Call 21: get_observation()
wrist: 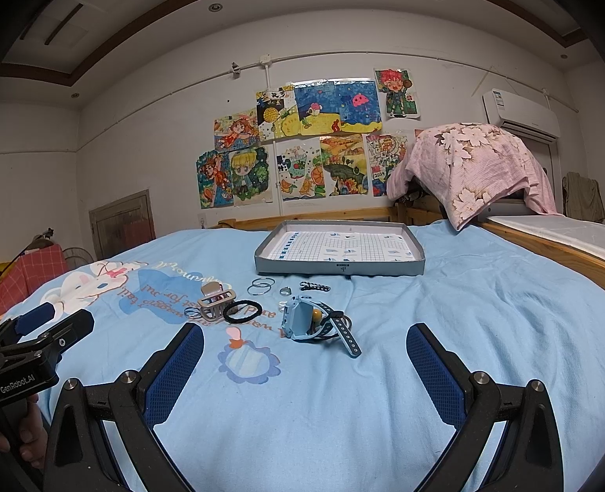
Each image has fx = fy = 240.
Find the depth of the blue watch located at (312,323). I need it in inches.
11.4 inches
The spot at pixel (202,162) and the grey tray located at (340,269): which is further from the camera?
the spot at pixel (202,162)
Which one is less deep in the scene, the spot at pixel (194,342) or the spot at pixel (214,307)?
the spot at pixel (194,342)
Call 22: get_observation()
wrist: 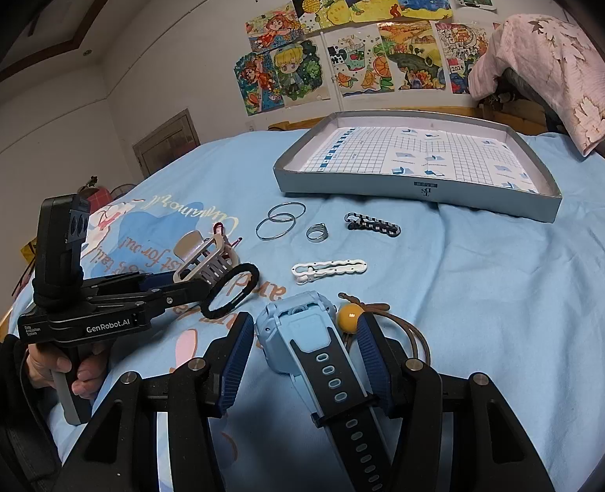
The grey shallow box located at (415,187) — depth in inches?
8.5 inches
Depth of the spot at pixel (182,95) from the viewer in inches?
51.1 inches
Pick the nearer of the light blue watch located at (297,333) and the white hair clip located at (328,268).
the light blue watch
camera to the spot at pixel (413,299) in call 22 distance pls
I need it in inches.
5.4 inches
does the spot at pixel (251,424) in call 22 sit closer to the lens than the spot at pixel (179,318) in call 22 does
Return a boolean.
true
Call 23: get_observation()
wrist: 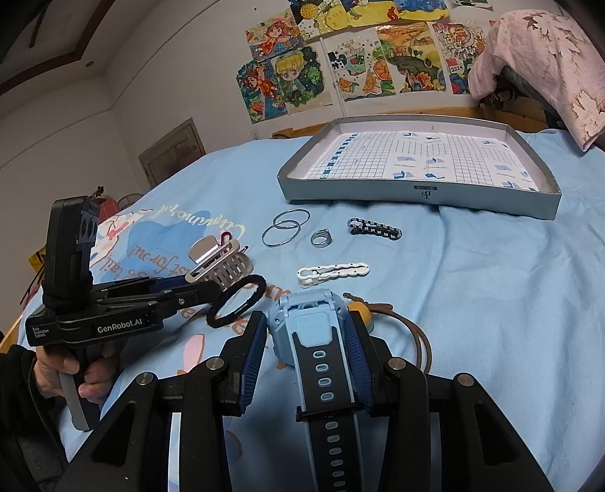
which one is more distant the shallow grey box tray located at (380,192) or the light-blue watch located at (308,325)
the shallow grey box tray
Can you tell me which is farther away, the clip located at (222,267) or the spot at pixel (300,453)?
the clip located at (222,267)
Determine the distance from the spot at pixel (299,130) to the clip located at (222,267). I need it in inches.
46.1 inches
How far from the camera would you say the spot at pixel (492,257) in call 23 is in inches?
5.5 inches
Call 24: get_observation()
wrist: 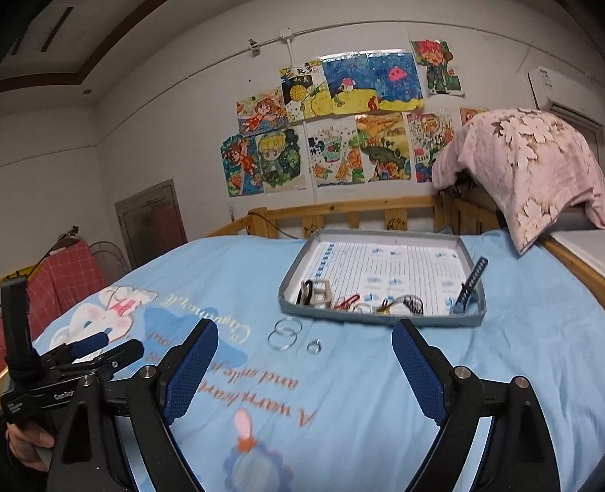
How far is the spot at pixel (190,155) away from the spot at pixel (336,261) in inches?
55.7 inches
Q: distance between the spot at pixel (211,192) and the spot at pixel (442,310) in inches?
58.4 inches
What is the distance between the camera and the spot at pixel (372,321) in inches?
13.7 inches
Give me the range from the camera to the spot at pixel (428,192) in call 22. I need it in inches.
8.3 inches
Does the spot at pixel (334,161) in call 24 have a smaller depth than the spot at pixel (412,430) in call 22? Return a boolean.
false
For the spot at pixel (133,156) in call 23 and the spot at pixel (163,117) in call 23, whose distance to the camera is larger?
the spot at pixel (133,156) in call 23
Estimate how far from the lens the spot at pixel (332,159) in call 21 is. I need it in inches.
53.2 inches
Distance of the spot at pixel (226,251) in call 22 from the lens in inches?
8.4 inches
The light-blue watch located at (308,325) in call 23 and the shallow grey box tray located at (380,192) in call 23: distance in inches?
7.4 inches
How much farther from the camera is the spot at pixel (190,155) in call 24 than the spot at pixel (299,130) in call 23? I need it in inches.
10.0 inches
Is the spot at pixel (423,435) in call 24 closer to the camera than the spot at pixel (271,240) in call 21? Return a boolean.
true
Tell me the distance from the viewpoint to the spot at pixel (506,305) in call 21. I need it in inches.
8.0 inches
